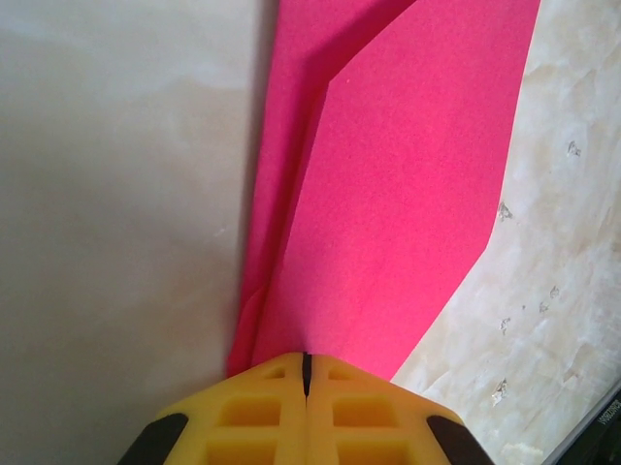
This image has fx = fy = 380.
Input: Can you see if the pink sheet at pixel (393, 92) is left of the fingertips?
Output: nope
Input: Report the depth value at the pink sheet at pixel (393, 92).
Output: 8.8 cm
